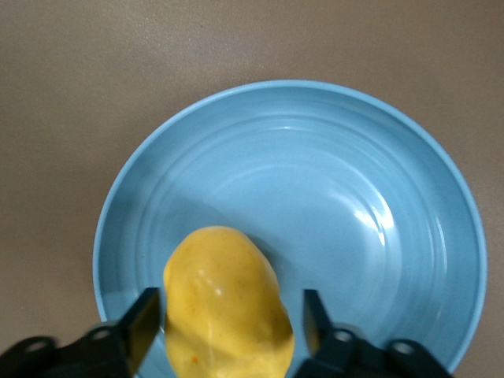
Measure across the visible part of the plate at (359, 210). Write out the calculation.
Real span ≈ 19.0 cm
Opposite edges: (120, 172), (485, 283)
Span in pixels = √((485 − 120)² + (283 − 172)²) = 382 px
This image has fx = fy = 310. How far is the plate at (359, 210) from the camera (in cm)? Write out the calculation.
Distance from the camera = focal length × real span / span in pixels = 310 × 19.0 / 382 = 15.4 cm
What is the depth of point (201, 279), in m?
0.126
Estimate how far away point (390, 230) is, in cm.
16.9
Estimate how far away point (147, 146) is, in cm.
15.1
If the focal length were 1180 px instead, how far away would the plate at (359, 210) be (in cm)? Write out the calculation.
Distance from the camera = focal length × real span / span in pixels = 1180 × 19.0 / 382 = 58.7 cm
